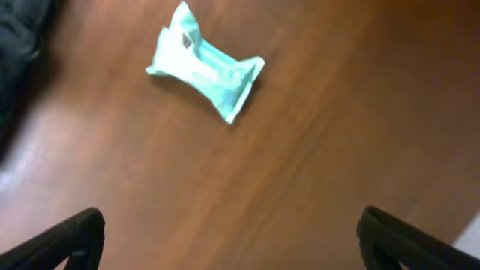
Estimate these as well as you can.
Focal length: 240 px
**Question:** How far in the gripper's pointing direction does the teal packet near <189, 60> lie beyond the fingertips, in millimeters? No need to be exact. Say it as you would aloud.
**Answer:** one hundred eighty-seven millimetres

**Question:** Across and up/down, how far is the teal packet near <189, 60> from where the TCP is pointing, in millimeters? No need to be exact. Say it as you would aloud.
**Answer:** left by fifty-two millimetres / up by thirty-two millimetres

